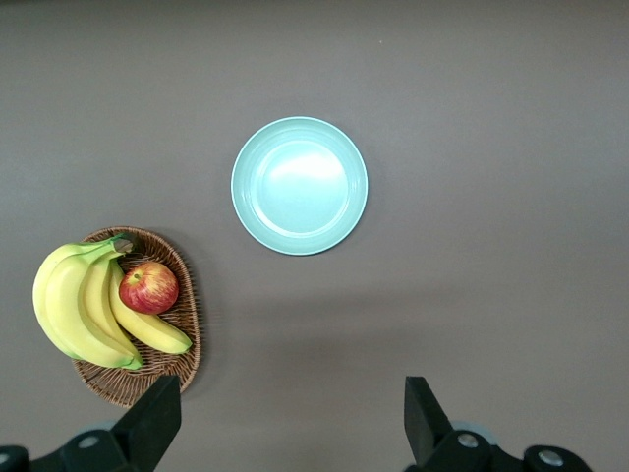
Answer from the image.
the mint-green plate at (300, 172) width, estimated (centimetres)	19.6
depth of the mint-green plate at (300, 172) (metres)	0.563
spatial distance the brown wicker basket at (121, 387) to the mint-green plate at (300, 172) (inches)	17.0
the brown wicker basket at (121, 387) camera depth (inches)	23.1
